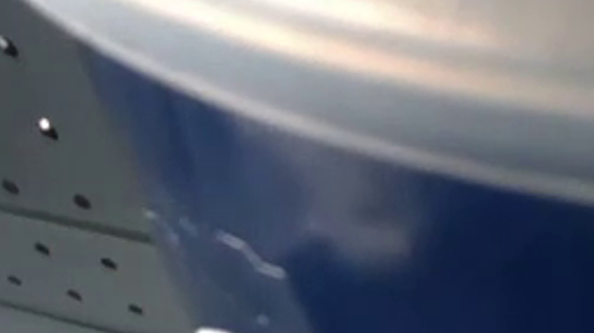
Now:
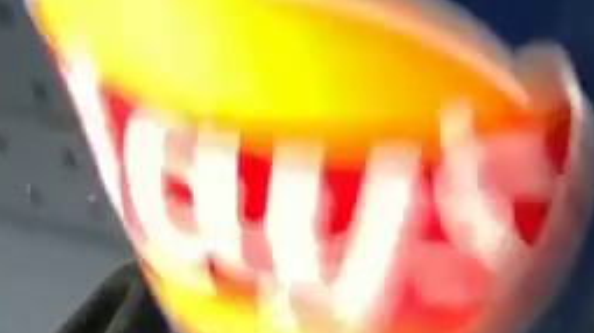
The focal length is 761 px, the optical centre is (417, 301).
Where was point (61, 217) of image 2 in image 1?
[102, 318]
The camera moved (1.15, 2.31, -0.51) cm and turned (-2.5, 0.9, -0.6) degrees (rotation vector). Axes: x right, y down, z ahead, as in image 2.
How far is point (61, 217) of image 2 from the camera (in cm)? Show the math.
In image 1: (102, 318)
Lens distortion: small
Without the rotation = (102, 318) rotated by (2.5, -0.9, 0.6) degrees = (88, 281)
Disparity in y = 281 - 217 = 64 px
Pixels from centre = 281 - 301 = -20 px
Depth = (focal length * move down - pixels from centre * move ahead) / disparity = (761 * 2.31 - (-20) * (-0.51)) / 64 = (1757.91 - 10.2) / 64 = 1747.71 / 64 = 27.3 cm
